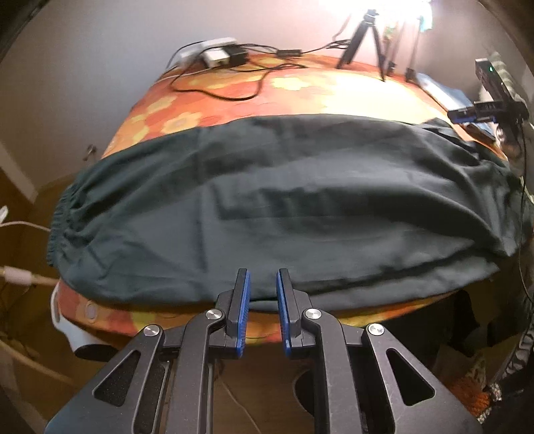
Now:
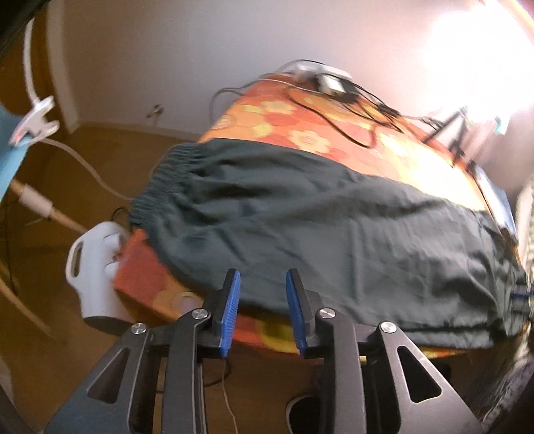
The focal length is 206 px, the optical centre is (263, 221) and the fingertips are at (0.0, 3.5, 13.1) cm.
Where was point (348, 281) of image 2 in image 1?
[197, 251]
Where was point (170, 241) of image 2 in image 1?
[68, 268]
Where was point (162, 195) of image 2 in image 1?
[60, 235]
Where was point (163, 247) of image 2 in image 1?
[63, 274]
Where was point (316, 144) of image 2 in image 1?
[186, 122]
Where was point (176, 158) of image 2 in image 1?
[62, 202]
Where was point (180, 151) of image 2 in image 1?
[65, 194]
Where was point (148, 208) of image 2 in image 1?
[53, 250]
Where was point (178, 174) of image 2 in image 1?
[65, 214]
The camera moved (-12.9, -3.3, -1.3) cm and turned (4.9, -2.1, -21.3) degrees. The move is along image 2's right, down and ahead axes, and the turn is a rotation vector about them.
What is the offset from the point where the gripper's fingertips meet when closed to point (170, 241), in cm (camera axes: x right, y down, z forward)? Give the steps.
Same point in image 1: (68, 268)
Lens distortion: too large to triangulate
Estimated depth ≈ 15.3 cm
Right of the camera ≈ -7.5 cm
Down from the camera ≈ 1.6 cm
From the fingertips = (right, down, depth) - fingertips = (-7.5, 1.6, 15.3) - (0.0, 3.5, 13.1) = (-7.5, -1.9, 2.2) cm
Between the fingers? no
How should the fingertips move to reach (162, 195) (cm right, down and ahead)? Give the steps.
Same point in image 1: (60, 235)
Lens distortion: too large to triangulate
Estimated depth ≈ 17.0 cm
Right of the camera ≈ -9.2 cm
Down from the camera ≈ -2.3 cm
From the fingertips = (right, down, depth) - fingertips = (-9.2, -2.3, 17.0) - (0.0, 3.5, 13.1) = (-9.2, -5.8, 3.9) cm
Between the fingers? no
